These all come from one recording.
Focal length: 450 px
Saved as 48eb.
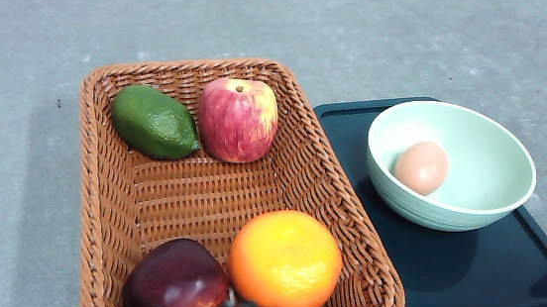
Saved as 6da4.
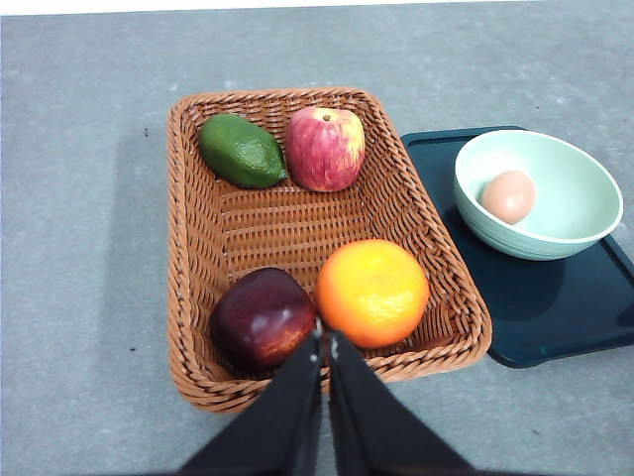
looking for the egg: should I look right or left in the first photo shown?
Right.
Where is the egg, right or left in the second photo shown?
Right.
